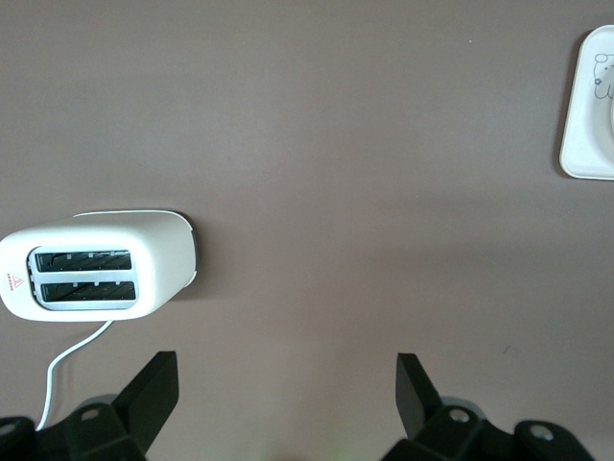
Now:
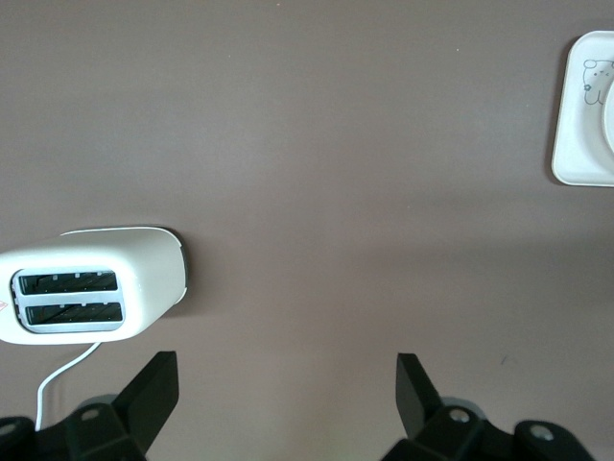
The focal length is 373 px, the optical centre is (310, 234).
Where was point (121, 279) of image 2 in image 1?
[135, 259]
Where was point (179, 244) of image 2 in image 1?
[191, 228]
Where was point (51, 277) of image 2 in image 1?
[65, 256]
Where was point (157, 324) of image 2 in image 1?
[168, 305]
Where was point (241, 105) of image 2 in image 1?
[254, 91]
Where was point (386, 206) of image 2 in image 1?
[395, 195]
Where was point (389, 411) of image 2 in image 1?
[393, 397]
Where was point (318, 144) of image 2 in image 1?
[329, 132]
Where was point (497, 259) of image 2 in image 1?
[503, 250]
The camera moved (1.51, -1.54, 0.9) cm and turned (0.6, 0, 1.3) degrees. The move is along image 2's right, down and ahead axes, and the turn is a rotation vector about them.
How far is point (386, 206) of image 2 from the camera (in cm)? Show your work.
Same point in image 1: (395, 195)
Lens distortion: small
Without the rotation = (395, 195) rotated by (-0.6, 0, -1.3) degrees = (394, 197)
Shift in y = 197 - 206 = -9 px, too small to triangulate
Estimated depth ~ 59.3 cm
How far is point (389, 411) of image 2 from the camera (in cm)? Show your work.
Same point in image 1: (393, 397)
Lens distortion: small
Without the rotation = (393, 397) rotated by (-0.6, 0, -1.3) degrees = (397, 400)
Shift in y = 400 - 411 = -11 px
Pixels from centre = 400 - 234 = 166 px
Depth = (focal length * move down - pixels from centre * move ahead) / shift = (373 * (-1.54) - 166 * 0.9) / (-11) = (-574.42 - 149.4) / (-11) = -723.82 / (-11) = 65.8 cm
